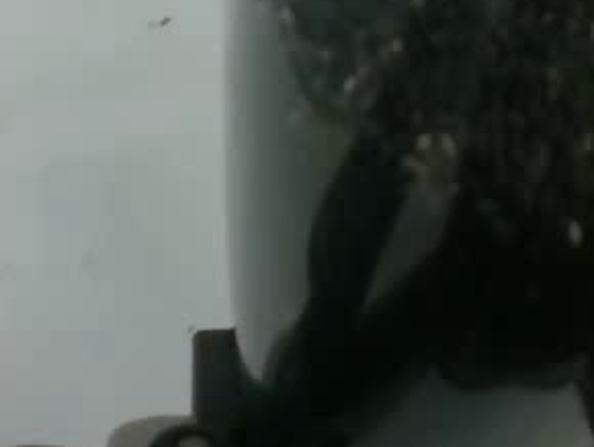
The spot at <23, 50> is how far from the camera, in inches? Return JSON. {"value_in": 16.3}
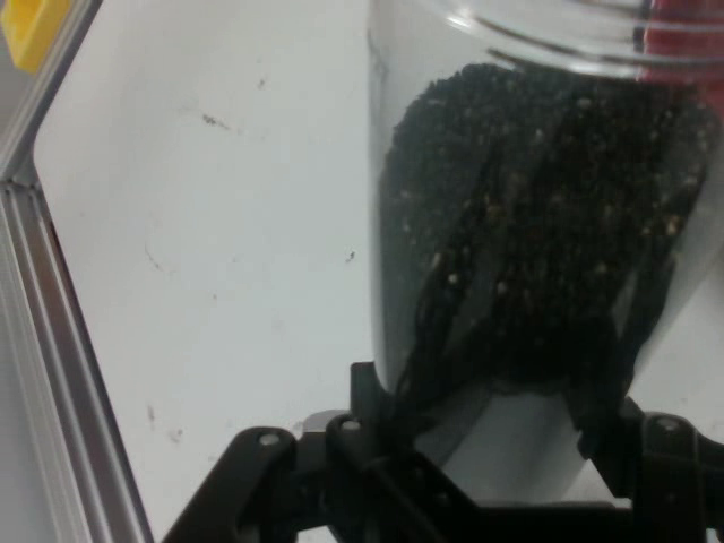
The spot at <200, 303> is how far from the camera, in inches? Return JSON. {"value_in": 18.9}
